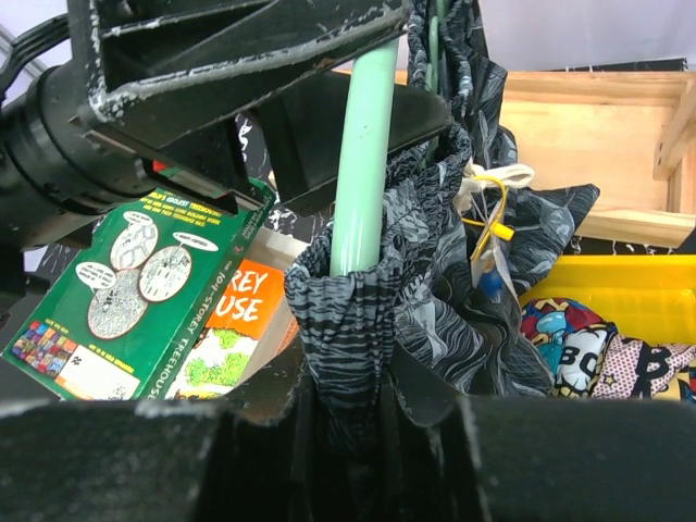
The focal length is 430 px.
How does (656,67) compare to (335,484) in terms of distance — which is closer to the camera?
(335,484)

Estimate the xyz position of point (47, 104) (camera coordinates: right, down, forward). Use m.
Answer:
(-0.114, -0.060, 0.157)

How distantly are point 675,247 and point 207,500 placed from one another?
622 millimetres

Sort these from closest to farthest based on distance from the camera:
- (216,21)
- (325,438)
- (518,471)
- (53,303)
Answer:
1. (518,471)
2. (325,438)
3. (216,21)
4. (53,303)

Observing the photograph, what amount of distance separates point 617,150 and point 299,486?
67.3cm

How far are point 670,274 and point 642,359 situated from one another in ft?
0.41

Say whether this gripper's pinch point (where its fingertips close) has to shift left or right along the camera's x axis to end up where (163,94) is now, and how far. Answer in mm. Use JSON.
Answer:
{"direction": "left", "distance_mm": 46}

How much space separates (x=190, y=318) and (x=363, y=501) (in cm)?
22.5

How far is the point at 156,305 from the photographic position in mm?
298

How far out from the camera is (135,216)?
34.5 centimetres

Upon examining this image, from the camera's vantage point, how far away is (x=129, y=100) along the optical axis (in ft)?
0.35

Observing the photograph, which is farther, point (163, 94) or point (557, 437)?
point (163, 94)

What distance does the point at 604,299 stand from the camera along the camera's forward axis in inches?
20.02

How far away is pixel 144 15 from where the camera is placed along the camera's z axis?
128 mm

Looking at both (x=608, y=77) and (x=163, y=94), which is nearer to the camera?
(x=163, y=94)

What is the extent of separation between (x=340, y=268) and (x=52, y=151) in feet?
0.46

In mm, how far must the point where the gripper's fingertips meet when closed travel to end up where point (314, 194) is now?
58

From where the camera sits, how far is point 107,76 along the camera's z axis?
11.0 cm

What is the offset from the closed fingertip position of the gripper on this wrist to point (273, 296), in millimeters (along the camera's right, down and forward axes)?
(-53, 2, 150)

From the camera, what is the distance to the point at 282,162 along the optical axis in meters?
0.17

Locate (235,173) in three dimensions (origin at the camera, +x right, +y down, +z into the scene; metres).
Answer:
(-0.045, -0.035, 0.162)

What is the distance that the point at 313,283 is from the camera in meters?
0.08

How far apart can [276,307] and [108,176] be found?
5.89 inches

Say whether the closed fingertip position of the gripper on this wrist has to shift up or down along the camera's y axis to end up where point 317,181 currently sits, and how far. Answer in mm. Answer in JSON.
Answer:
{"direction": "up", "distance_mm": 54}

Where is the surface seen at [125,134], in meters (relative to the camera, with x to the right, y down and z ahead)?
(-0.063, -0.037, 0.118)

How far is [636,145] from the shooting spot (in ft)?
1.90

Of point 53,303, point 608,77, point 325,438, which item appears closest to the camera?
point 325,438
